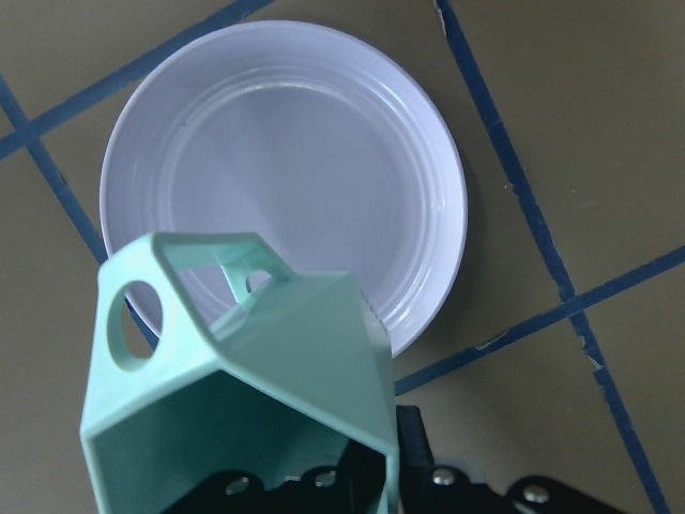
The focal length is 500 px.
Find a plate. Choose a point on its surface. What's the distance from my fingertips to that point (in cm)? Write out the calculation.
Where the fingertips would meet: at (383, 437), depth ≈ 16.0 cm
Plate: at (321, 161), depth ≈ 28.5 cm
Ahead = object depth - fingertip depth = 28.5 - 16.0 = 12.5 cm
Right of the fingertips ≈ -2.6 cm
Down from the fingertips ≈ -11.4 cm
Distance = √(ahead² + right² + down²) = √(12.5² + (-2.6)² + (-11.4)²) = 17.1 cm
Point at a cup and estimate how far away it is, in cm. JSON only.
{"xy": [246, 395], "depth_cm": 19.6}
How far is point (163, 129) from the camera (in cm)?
27.4
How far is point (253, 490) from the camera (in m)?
0.11
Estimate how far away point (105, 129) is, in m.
0.28
